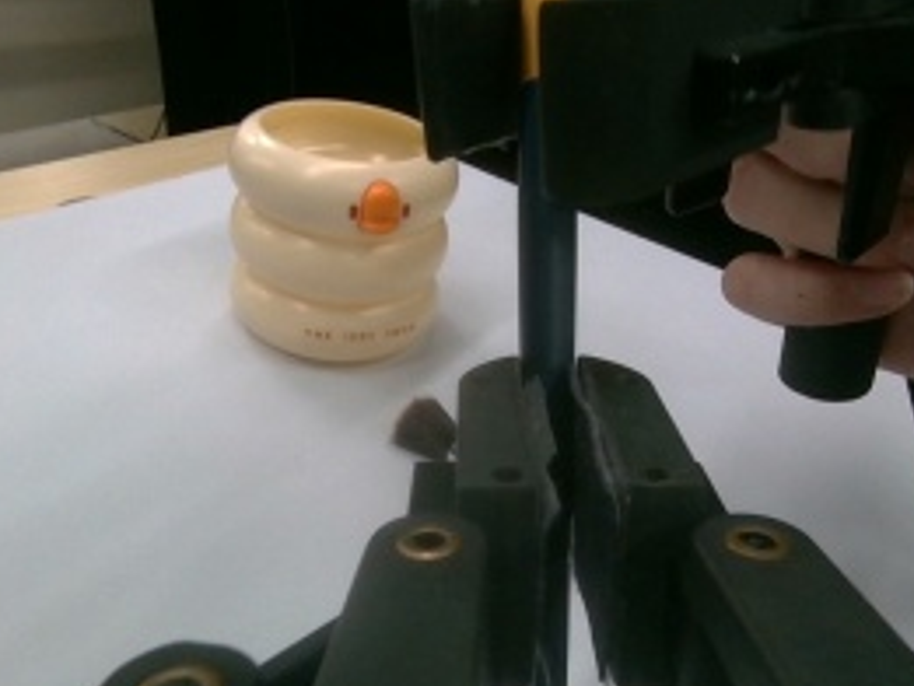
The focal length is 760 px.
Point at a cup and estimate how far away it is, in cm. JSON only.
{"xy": [341, 225], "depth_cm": 31.3}
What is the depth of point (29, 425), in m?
0.29
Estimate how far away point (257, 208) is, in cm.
32.8
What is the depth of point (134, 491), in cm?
27.8
